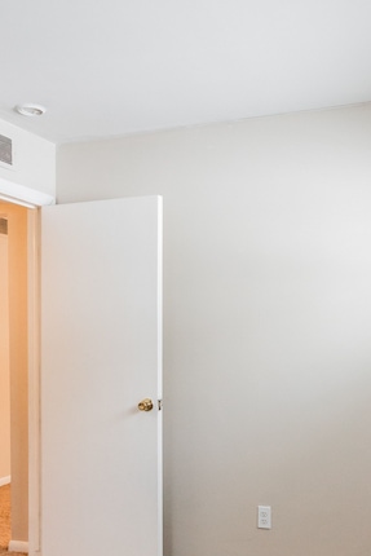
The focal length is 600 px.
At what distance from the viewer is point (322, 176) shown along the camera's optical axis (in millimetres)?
3058

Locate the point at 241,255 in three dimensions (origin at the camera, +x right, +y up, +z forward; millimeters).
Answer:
(304, 111, 3205)

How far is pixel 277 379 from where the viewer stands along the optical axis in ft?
10.1

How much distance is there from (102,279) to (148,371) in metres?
0.57

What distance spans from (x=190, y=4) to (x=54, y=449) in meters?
2.37

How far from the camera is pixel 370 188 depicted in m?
2.95

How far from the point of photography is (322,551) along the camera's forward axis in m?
2.90

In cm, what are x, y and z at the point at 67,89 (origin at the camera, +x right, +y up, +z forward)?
(-52, 85, 296)

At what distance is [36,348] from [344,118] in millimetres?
2103

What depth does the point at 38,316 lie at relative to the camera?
3558 mm

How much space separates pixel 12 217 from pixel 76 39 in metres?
1.52

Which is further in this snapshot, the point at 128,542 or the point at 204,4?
the point at 128,542

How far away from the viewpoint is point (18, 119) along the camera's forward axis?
11.1ft

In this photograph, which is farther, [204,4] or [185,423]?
[185,423]

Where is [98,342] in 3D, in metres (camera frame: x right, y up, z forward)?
(-0.46, -0.36, 3.31)

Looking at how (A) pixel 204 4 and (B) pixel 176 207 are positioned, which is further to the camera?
(B) pixel 176 207

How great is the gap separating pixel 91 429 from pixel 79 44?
6.21ft

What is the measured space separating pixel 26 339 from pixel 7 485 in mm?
2315

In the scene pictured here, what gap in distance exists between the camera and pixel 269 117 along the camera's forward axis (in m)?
3.22

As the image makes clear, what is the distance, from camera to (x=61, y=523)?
10.9ft

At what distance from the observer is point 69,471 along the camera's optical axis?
10.9 feet
